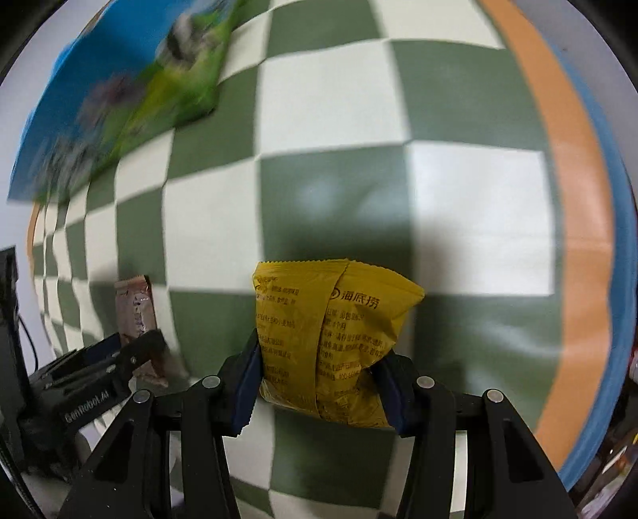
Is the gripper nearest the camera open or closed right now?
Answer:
It is partly open, with its two fingers apart on either side of a packet.
Taking 20 centimeters as the threshold, is the yellow packet at pixel (327, 339) beyond it from the camera?
Answer:
No.
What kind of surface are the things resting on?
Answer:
They are on a rounded surface with a green and white checkered pattern and an orange and blue border.
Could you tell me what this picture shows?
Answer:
A black two-fingered gripper is at a crinkled yellow packet on a green and white checkered surface, with a small brownish wrapper beside another black gripper on the left and a blue and green package at the top left.
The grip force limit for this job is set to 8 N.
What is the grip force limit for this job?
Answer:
8 N
In terms of distance to the camera, which is greater: the surface at (394, 79) or the surface at (166, 184)?
Answer:
The surface at (166, 184).
